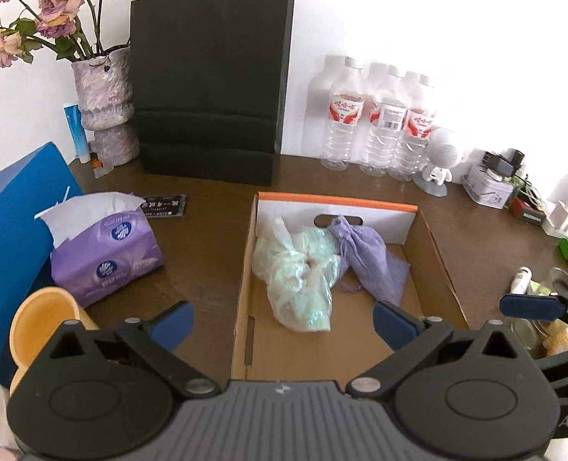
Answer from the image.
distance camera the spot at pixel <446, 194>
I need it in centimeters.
roughly 52.8 cm
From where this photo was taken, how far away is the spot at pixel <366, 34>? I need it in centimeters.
roughly 39.1 cm
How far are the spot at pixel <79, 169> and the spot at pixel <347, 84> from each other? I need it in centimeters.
roughly 56.8 cm
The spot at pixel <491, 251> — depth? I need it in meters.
roughly 0.413 m
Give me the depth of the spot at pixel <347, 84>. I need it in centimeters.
roughly 42.4 cm
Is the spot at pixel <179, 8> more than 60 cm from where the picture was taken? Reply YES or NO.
NO
